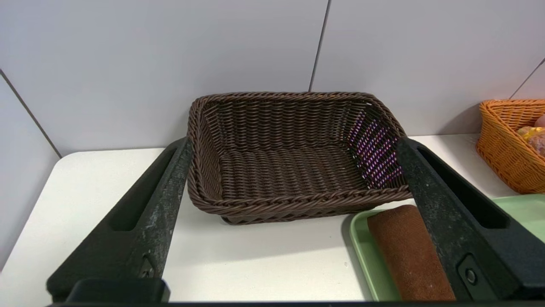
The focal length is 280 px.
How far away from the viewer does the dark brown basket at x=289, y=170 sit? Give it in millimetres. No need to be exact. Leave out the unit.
448
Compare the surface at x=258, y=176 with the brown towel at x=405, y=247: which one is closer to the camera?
brown towel at x=405, y=247
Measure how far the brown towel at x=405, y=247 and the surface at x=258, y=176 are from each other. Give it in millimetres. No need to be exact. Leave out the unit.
222
